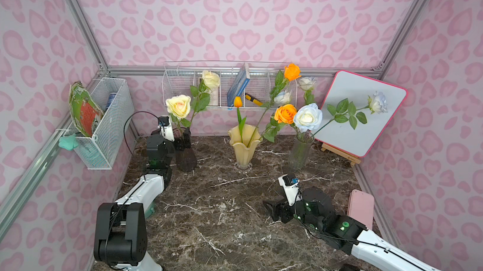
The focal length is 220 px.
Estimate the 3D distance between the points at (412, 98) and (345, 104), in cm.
25.4
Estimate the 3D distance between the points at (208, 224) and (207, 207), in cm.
7.5
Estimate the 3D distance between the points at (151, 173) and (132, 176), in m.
0.458
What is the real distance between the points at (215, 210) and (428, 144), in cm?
83.2
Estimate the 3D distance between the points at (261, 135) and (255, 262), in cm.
48.0
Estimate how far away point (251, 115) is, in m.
1.180
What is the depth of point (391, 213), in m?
0.955
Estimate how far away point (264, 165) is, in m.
1.103
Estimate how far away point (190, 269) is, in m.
0.802
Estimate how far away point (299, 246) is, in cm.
84.9
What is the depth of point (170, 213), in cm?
94.2
